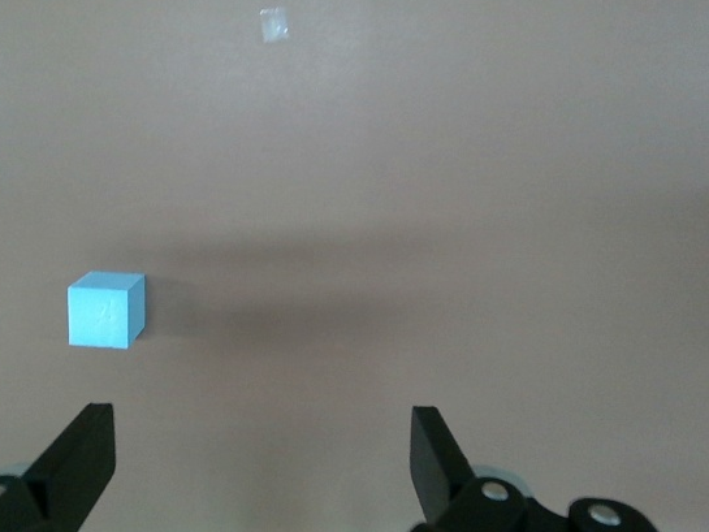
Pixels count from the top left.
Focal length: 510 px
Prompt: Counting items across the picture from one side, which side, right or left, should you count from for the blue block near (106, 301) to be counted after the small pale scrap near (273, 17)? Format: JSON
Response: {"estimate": "right"}

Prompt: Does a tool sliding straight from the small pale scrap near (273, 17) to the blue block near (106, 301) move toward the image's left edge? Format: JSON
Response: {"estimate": "yes"}

